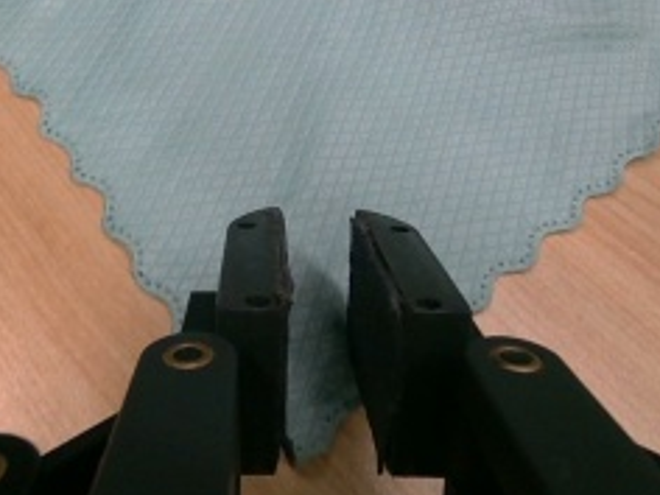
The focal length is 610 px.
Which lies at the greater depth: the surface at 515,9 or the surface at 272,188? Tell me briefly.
I think the surface at 515,9.
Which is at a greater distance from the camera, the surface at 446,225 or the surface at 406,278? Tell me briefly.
The surface at 446,225 is more distant.
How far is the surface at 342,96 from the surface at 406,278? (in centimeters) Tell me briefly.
The distance is about 6.9 centimeters.
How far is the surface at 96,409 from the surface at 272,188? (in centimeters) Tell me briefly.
About 5.4 centimeters, straight-line.
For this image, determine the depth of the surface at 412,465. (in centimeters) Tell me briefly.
Maybe 7.7 centimeters.
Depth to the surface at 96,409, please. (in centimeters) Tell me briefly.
Estimated at 10.0 centimeters.
